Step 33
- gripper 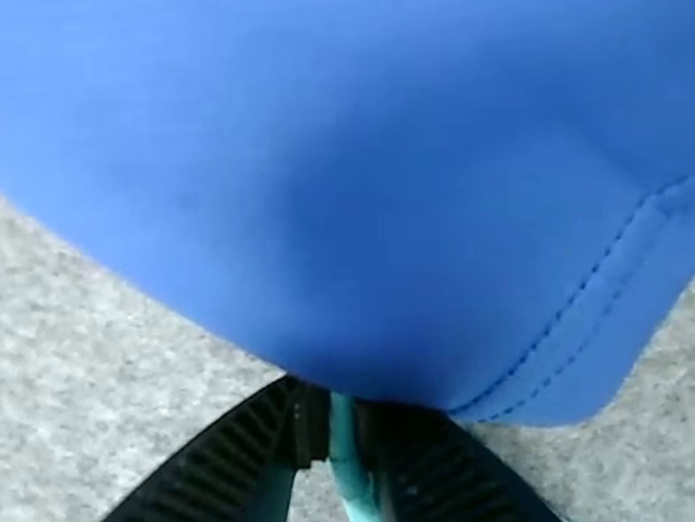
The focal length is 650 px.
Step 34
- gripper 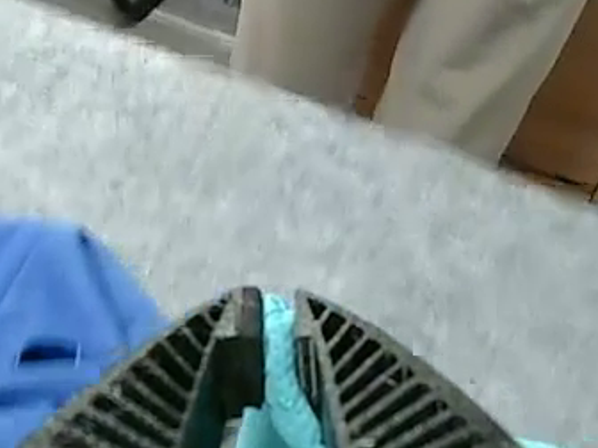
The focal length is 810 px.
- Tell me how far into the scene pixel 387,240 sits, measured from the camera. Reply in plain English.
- Approximately 32.4 cm.
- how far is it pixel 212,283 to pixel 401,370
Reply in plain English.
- Just about 20.6 cm.
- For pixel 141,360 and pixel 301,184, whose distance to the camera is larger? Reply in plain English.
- Pixel 301,184 is farther.
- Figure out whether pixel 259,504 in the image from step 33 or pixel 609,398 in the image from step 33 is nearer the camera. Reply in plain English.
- Pixel 259,504 in the image from step 33 is the nearer one.
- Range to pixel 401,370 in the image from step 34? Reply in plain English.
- 10.5 cm from the camera.
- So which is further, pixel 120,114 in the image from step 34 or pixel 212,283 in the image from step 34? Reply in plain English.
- Pixel 120,114 in the image from step 34 is further.
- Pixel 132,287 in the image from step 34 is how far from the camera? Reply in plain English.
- It's roughly 29.2 cm from the lens.
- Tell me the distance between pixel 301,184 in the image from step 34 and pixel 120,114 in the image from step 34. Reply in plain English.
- 9.2 cm or so.
